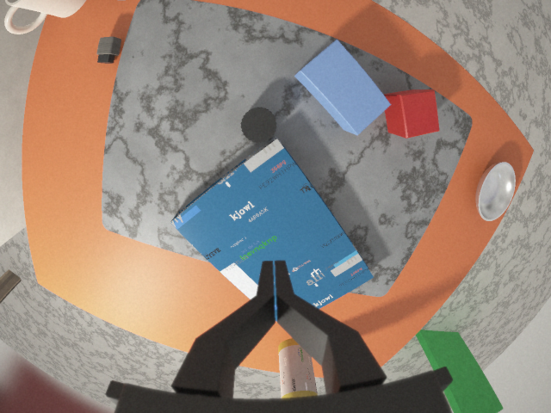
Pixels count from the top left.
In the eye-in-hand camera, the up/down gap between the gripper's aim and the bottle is 28.0 cm down.
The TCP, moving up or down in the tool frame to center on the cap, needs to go 5.1 cm up.
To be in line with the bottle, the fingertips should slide 3.4 cm to the right.
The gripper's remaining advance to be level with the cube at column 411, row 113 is 12.7 cm.
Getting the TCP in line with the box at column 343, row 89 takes 6.2 cm to the right and 8.5 cm up.
